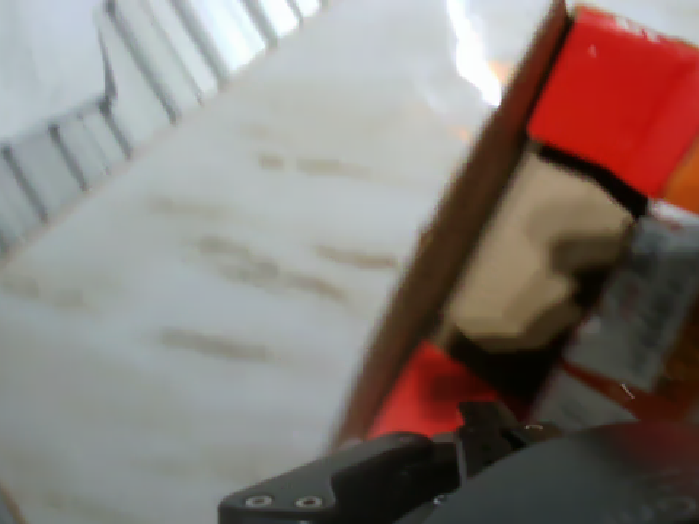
How much distance lies between the surface at (174, 40) and the surface at (191, 300), point to point, in m?
=> 0.187
From where this photo was taken, how far away is the surface at (48, 358), in m?
=> 0.534
I'd like the distance from the camera to the surface at (174, 40). Give it in m.
=> 0.470
Is it the case that the surface at (191, 300) lies farther from the camera than the surface at (527, 121)?
=> Yep
Estimate depth: the surface at (226, 168). Give it in m.
=> 0.473
